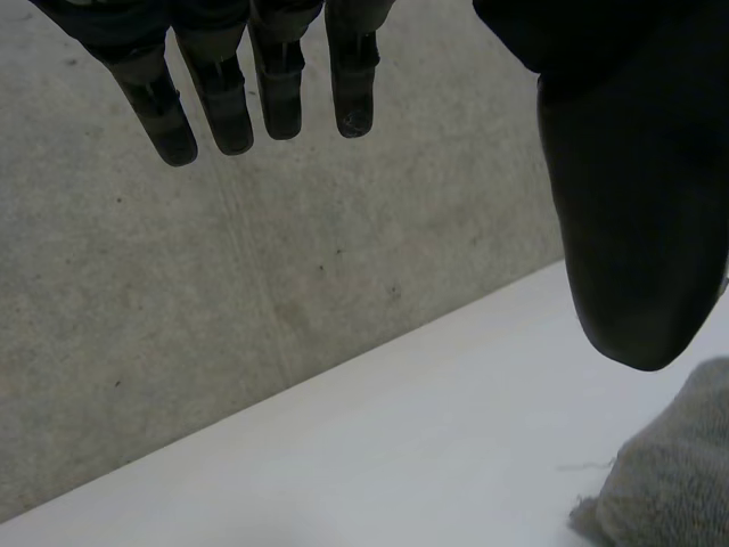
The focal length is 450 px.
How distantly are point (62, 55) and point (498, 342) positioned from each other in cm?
65.9

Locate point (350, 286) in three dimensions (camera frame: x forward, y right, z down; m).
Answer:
(0.717, -0.025, 0.015)

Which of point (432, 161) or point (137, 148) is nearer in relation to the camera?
point (137, 148)

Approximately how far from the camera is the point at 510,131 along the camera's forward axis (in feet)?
2.93

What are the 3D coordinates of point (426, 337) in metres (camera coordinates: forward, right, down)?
(0.709, 0.096, 0.096)

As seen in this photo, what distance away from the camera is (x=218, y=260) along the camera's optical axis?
619mm

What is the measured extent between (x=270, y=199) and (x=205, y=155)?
106 mm

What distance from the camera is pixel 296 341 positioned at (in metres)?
0.67

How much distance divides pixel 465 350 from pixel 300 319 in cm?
24.6

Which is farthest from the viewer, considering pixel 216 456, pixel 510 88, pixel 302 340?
pixel 510 88

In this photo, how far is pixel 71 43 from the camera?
54.1cm

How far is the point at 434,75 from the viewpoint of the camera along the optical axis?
804mm

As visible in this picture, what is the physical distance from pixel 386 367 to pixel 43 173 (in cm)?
49.6

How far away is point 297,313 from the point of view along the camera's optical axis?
674mm

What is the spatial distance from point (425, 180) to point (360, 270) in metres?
0.21

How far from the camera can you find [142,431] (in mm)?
569

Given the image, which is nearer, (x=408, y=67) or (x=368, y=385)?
(x=368, y=385)

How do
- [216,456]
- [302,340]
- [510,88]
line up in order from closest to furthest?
[216,456]
[302,340]
[510,88]

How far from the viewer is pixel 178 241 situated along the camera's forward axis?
595 mm

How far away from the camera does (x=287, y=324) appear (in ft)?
2.18

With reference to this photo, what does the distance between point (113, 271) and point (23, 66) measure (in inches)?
10.03

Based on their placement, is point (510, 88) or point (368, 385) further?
point (510, 88)

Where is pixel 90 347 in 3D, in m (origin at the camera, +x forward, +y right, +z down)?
(0.544, -0.337, 0.085)
